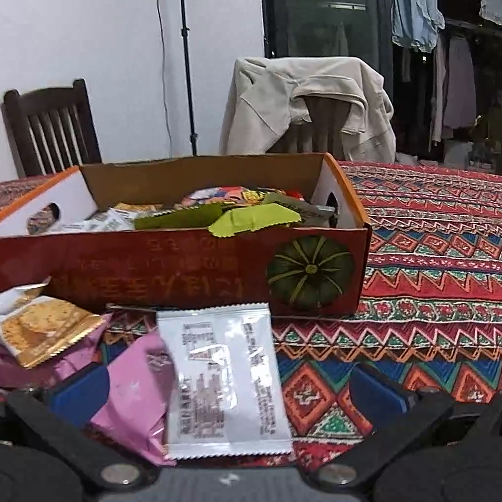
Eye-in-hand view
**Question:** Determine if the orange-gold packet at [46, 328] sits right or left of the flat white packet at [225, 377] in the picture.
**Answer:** Left.

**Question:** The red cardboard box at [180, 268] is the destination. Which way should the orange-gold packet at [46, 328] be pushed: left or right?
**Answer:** Right.

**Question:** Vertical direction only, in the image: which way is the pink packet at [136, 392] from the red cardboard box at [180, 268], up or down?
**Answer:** Down.

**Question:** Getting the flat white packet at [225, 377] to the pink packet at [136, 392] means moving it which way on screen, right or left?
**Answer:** Left.

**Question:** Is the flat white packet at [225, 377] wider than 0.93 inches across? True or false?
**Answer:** True.

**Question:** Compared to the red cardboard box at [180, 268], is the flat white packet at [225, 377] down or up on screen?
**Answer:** Down.

